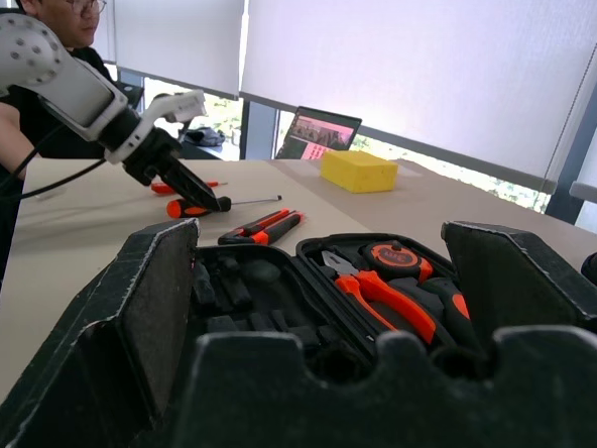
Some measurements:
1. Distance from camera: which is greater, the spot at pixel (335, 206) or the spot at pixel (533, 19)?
spot at pixel (533, 19)
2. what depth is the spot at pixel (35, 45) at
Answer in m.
0.324
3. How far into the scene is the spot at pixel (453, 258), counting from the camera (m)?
0.100
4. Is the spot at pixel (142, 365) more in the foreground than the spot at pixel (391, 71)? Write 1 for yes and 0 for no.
1
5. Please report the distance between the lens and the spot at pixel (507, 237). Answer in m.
0.075
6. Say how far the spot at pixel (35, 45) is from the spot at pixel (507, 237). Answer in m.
0.388
